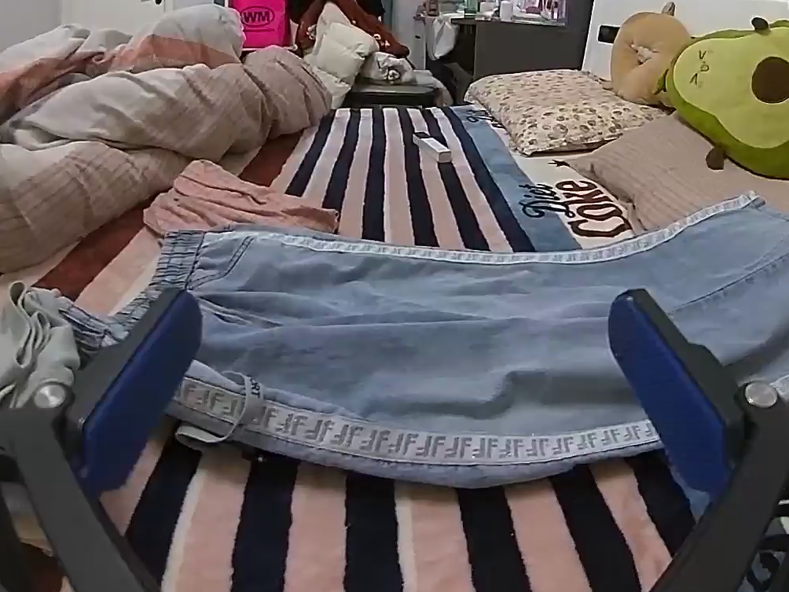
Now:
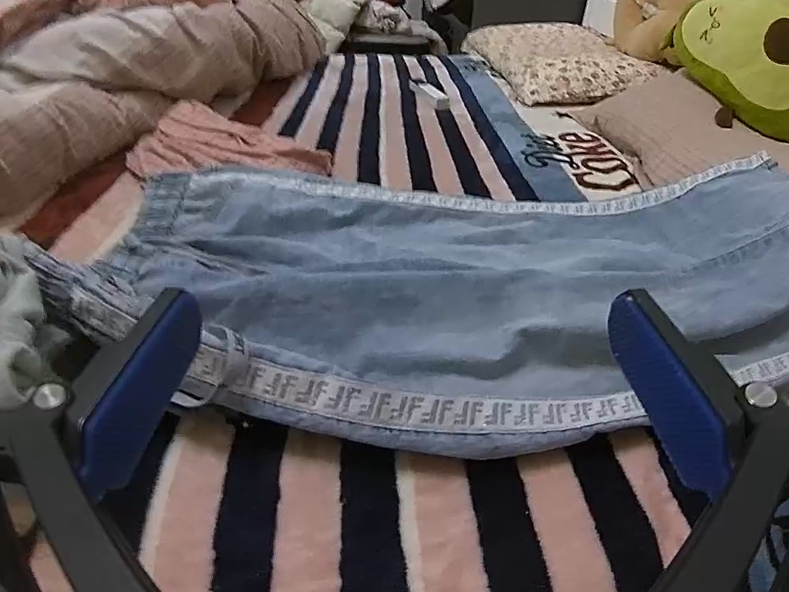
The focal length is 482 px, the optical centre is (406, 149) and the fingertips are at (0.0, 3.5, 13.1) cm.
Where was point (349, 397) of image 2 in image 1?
[352, 434]
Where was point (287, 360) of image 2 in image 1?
[298, 403]
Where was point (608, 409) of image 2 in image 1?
[588, 442]
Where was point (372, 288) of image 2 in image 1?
[374, 339]
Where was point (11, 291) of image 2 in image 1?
[49, 341]
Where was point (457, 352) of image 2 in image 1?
[452, 395]
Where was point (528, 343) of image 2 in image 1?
[516, 385]
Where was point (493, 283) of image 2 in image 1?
[485, 332]
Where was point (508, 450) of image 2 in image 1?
[495, 480]
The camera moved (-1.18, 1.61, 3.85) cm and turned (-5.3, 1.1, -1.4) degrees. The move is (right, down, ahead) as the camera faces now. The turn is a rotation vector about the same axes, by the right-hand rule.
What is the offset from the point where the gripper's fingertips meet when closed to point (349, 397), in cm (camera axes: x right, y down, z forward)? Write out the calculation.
In image 1: (352, 434)
Lens distortion: too large to triangulate
Depth ≈ 24.6 cm
Right of the camera ≈ -3.2 cm
Down from the camera ≈ 14.0 cm
From the fingertips = (right, down, depth) - fingertips = (-3.2, 14.0, 24.6) - (0.0, 3.5, 13.1) = (-3.2, 10.5, 11.5) cm
Between the fingers? no
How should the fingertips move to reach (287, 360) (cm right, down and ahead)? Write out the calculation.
In image 1: (298, 403)
Lens distortion: too large to triangulate
Depth ≈ 25.3 cm
Right of the camera ≈ -6.8 cm
Down from the camera ≈ 12.1 cm
From the fingertips = (right, down, depth) - fingertips = (-6.8, 12.1, 25.3) - (0.0, 3.5, 13.1) = (-6.8, 8.6, 12.2) cm
Between the fingers? no
